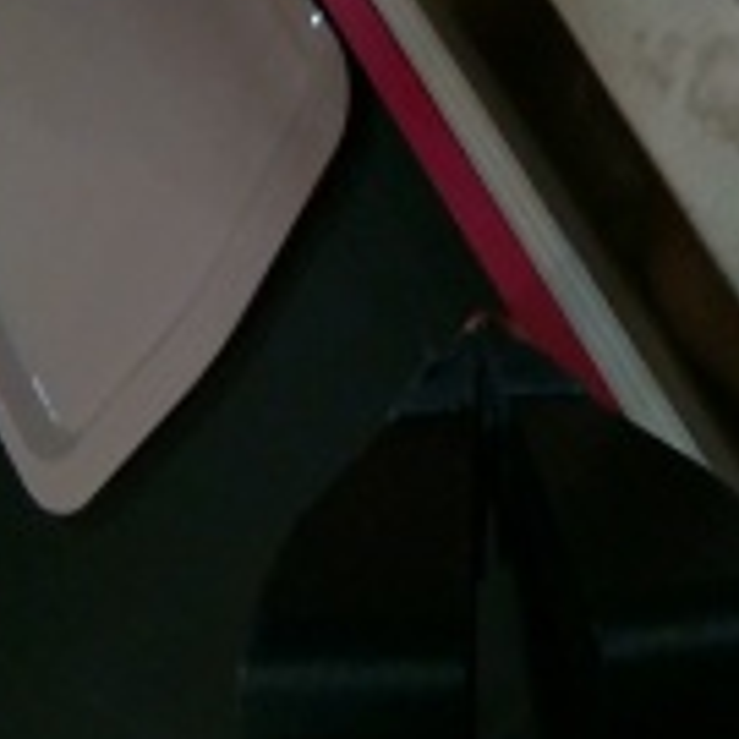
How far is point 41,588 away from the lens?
1.012 feet

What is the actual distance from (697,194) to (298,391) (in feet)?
0.55

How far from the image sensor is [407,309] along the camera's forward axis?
0.809ft

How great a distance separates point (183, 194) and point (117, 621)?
0.11m

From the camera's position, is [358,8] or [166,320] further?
[166,320]

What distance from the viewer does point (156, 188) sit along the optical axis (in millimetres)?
282

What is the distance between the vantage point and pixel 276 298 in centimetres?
26.6

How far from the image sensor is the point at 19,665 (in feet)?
1.03

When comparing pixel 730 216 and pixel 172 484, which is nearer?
pixel 730 216

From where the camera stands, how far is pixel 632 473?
9.4 centimetres

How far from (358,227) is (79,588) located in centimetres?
13.5

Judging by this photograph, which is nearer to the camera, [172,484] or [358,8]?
[358,8]

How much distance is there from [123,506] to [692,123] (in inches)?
8.97

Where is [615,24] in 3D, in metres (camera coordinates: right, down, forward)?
(0.034, -0.035, 0.113)

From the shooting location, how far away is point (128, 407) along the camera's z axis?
280 millimetres

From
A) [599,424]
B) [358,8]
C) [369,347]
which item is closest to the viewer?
[599,424]

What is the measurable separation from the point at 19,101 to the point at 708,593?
291 mm

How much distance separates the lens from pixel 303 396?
0.859ft

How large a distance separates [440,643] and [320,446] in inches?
7.36

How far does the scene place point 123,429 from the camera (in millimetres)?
281

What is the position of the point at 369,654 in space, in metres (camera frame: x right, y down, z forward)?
(0.000, 0.018, 0.074)

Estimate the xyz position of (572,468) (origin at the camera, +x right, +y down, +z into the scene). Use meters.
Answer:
(0.023, 0.008, 0.097)

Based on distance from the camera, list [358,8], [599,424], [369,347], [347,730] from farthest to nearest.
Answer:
[369,347]
[358,8]
[599,424]
[347,730]
